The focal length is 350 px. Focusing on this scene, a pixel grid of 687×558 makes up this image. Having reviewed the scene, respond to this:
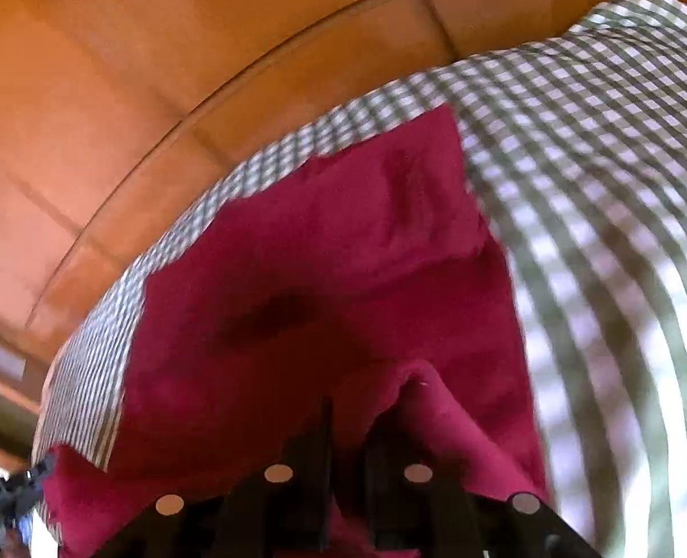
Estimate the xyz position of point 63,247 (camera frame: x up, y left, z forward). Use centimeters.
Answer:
(10.2, 68.1, 65.3)

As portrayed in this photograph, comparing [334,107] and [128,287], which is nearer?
[334,107]

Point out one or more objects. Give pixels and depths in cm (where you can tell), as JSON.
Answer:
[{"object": "checked sheet", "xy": [653, 281]}, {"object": "cloth", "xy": [319, 281], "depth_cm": 24.1}, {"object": "wooden bar", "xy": [9, 391]}]

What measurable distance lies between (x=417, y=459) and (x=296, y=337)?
15.7cm

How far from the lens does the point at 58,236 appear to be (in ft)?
2.051

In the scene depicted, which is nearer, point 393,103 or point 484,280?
point 484,280

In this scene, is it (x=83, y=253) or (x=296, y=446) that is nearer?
(x=296, y=446)

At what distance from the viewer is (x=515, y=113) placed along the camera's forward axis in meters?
0.268

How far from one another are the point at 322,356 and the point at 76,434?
1.737 ft

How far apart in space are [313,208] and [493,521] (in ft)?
0.845

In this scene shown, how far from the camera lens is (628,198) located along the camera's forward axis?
0.527 feet

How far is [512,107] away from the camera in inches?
10.82

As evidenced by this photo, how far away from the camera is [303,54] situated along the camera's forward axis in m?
0.418

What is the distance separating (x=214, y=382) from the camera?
252 mm

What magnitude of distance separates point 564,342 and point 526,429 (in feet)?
0.156

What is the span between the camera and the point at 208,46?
1.297 feet

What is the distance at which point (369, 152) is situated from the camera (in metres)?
0.286

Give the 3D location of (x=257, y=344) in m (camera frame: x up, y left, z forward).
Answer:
(-0.047, 0.063, 0.247)
